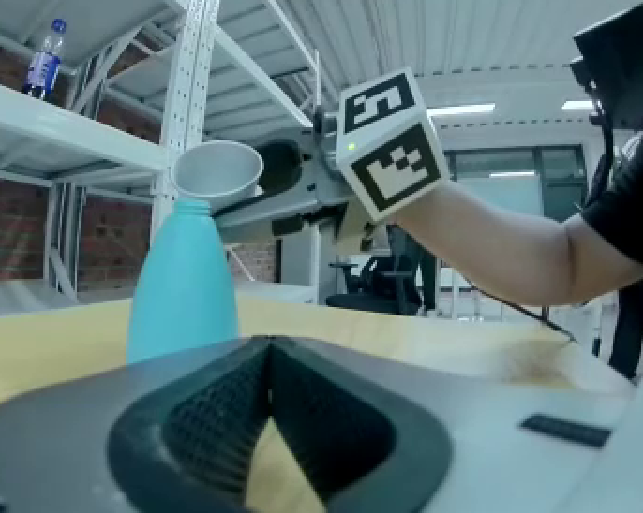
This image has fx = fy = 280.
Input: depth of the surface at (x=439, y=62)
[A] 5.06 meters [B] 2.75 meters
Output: B
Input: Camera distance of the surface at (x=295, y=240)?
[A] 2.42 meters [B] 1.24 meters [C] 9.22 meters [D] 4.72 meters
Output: A
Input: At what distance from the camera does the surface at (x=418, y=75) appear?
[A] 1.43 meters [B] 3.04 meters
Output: B
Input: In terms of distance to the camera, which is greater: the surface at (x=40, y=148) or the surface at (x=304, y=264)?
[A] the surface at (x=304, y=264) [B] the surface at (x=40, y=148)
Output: A
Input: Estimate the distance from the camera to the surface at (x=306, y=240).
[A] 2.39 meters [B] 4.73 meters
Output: A
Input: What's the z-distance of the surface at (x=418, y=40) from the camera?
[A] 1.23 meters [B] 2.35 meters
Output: B
